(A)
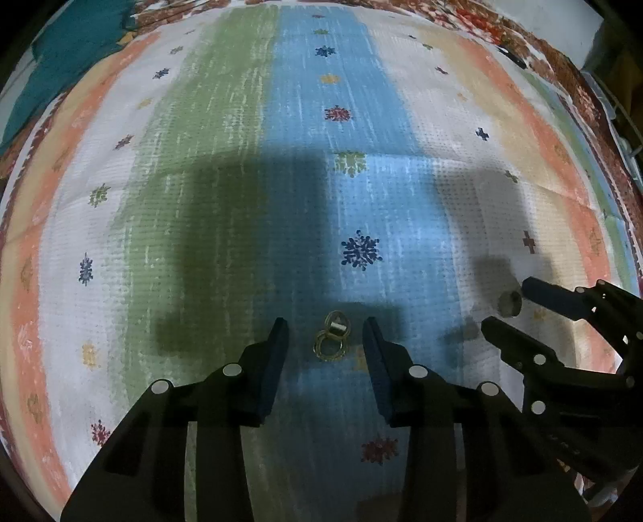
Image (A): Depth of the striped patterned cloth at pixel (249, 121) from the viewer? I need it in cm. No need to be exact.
15 centimeters

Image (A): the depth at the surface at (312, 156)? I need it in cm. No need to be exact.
15 centimeters

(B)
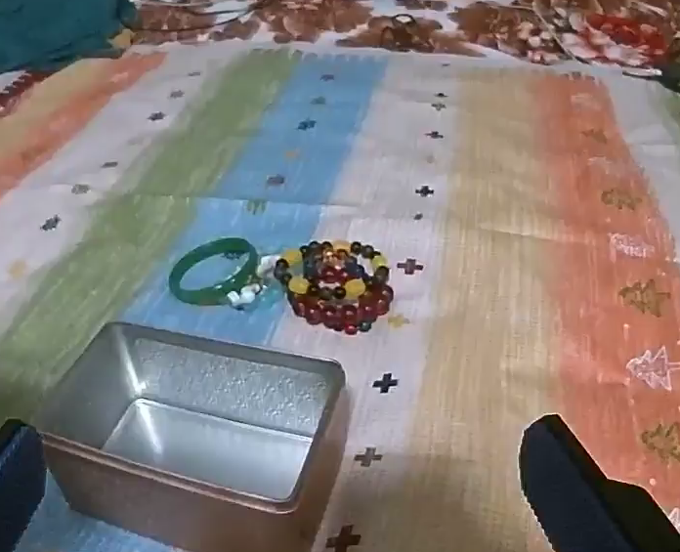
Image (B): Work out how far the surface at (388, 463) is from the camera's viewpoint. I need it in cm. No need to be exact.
33 centimeters

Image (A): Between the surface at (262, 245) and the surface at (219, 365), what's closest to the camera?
The surface at (219, 365)

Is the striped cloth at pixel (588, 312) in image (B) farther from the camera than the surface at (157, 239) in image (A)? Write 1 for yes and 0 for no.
1

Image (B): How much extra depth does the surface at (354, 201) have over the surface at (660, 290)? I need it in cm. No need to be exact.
10 centimeters

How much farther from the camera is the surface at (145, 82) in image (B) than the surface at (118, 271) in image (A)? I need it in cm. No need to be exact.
66 centimeters

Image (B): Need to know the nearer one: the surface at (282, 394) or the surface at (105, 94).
The surface at (282, 394)

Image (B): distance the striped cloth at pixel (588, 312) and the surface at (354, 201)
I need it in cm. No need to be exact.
23 centimeters

